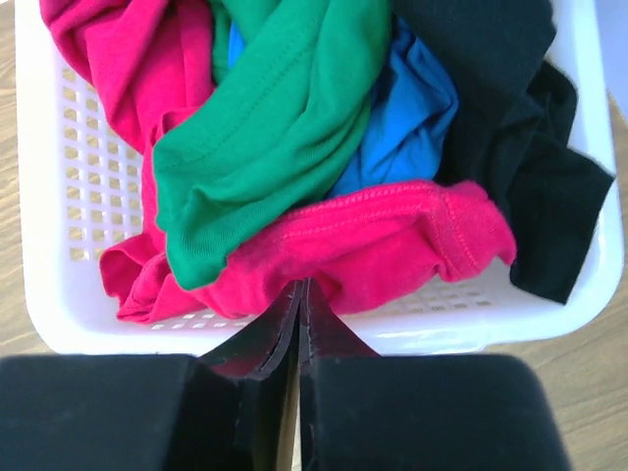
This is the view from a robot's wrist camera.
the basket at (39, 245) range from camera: 178 mm.
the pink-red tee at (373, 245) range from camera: 141 mm.
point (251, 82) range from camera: 158 mm.
